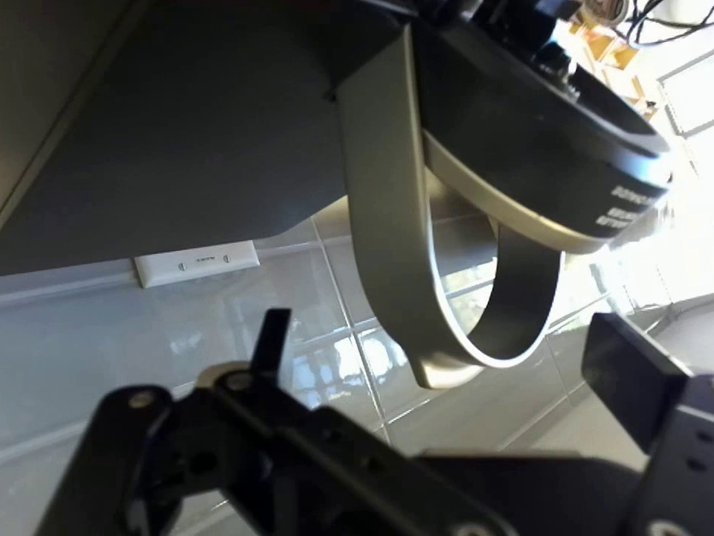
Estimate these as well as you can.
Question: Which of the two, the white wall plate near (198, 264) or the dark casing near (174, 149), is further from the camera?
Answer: the white wall plate

